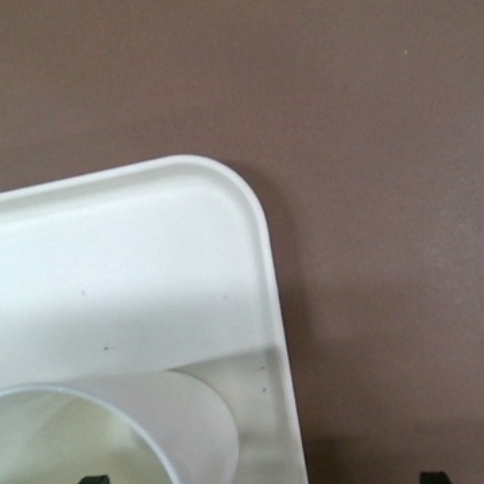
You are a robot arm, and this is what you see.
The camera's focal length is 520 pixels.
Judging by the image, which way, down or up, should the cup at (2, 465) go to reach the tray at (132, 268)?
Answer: up
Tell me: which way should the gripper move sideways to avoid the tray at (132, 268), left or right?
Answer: right
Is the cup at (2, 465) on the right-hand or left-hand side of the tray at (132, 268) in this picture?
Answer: left
